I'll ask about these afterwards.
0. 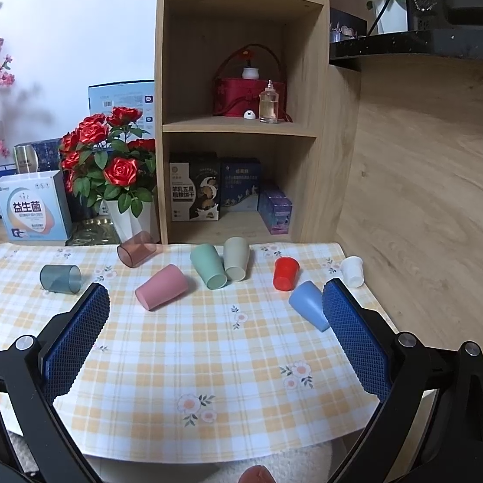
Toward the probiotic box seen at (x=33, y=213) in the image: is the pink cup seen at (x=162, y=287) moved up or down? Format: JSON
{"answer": "up"}
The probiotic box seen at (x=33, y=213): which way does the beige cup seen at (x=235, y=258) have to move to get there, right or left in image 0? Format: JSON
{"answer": "left"}
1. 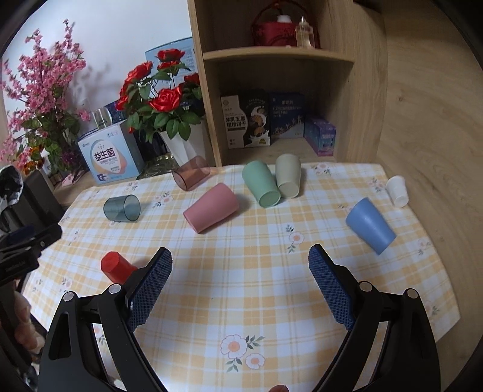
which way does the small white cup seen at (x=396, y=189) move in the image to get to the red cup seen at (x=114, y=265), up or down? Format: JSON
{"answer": "down"}
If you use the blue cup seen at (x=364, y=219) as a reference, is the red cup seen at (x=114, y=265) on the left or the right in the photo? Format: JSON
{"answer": "left"}
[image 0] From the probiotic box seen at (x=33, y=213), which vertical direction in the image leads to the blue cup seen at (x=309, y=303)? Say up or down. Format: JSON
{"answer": "down"}
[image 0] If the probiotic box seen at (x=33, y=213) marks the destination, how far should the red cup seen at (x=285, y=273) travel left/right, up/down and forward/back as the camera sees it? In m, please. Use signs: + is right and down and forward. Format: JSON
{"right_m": -0.79, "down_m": -0.14, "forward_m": 0.16}
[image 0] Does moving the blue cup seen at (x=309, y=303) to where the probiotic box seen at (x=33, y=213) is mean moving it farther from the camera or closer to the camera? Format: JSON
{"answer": "farther"}
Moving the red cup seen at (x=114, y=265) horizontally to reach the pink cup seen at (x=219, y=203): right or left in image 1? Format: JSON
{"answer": "right"}
